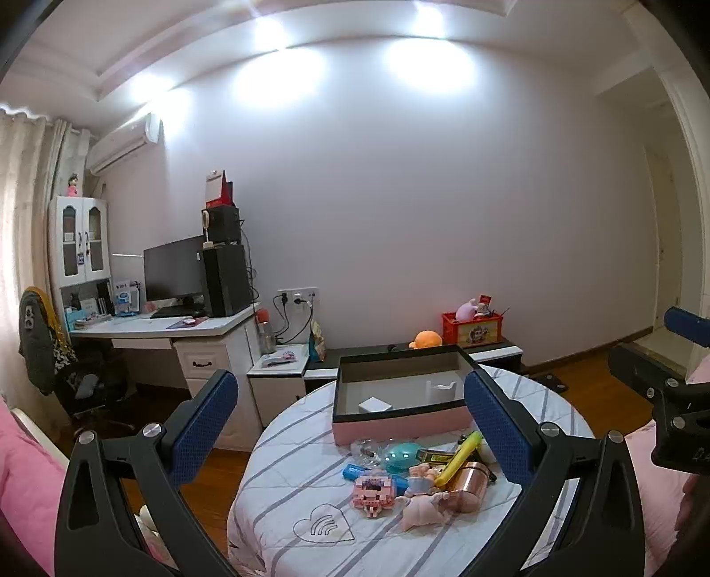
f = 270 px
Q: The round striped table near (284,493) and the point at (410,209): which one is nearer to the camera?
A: The round striped table near (284,493).
